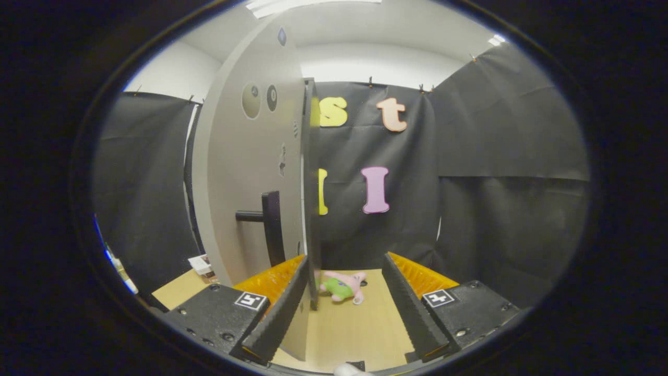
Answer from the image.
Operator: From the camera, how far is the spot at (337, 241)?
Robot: Depth: 108.4 centimeters.
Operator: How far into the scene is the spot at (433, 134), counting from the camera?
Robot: 101.1 centimeters, roughly.
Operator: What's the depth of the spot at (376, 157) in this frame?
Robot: 105.1 centimeters, roughly.
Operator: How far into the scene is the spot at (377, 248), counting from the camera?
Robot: It's 106.3 centimeters away.
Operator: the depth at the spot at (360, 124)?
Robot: Its depth is about 105.1 centimeters.
